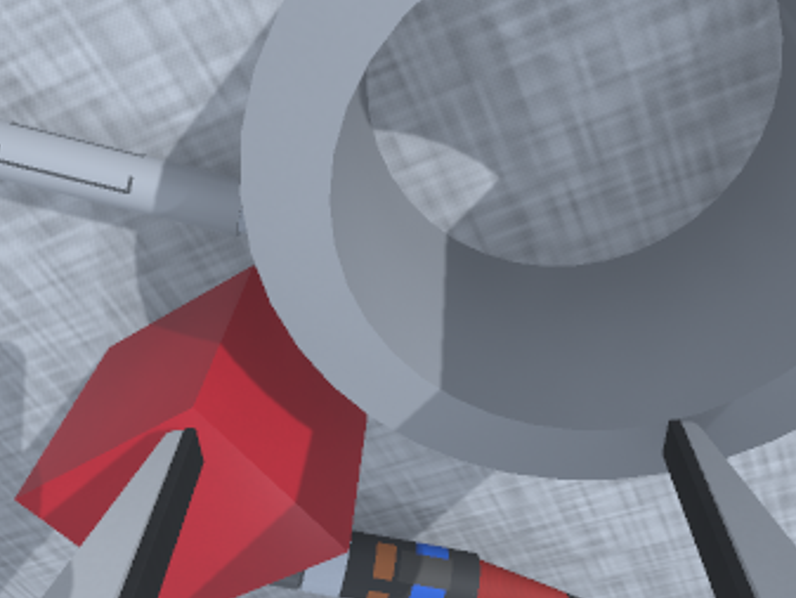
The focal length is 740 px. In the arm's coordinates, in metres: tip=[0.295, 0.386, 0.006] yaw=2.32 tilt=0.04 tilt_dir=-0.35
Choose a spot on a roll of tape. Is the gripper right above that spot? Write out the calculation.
Roll of tape: at (785, 239)
Where the gripper would land: (433, 431)
Gap right in the picture ≈ 0.059 m
Gap up in the picture ≈ 0.022 m
Picture right, in the arm's axes = (cos(yaw), sin(yaw)) = (cos(2.32), sin(2.32)) = (-0.681, 0.732)
Picture up, in the arm's axes = (-sin(yaw), cos(yaw)) = (-0.732, -0.681)
Move = gap right * picture right + gap up * picture up = 0.059 * (-0.681, 0.732) + 0.022 * (-0.732, -0.681) = (-0.056, 0.028) m
Target = tip + move = (0.295, 0.386) + (-0.056, 0.028) = (0.239, 0.414) m
Length of the move = sqrt((-0.056)^2 + 0.028^2) = 0.063 m
Lined up (within 0.02 m)? 0.063 >= 0.02, so no
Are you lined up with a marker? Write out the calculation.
Marker: at (17, 152)
Where the gripper would land: (433, 431)
Gap right in the picture ≈ -0.077 m
Gap up in the picture ≈ 0.032 m
Picture right, in the arm's axes = (cos(yaw), sin(yaw)) = (cos(2.32), sin(2.32)) = (-0.681, 0.732)
Picture up, in the arm's axes = (-sin(yaw), cos(yaw)) = (-0.732, -0.681)
Move = gap right * picture right + gap up * picture up = -0.077 * (-0.681, 0.732) + 0.032 * (-0.732, -0.681) = (0.029, -0.078) m
Target = tip + move = (0.295, 0.386) + (0.029, -0.078) = (0.324, 0.308) m
Length of the move = sqrt(0.029^2 + (-0.078)^2) = 0.083 m
Lined up (within 0.02 m)? 0.083 >= 0.02, so no
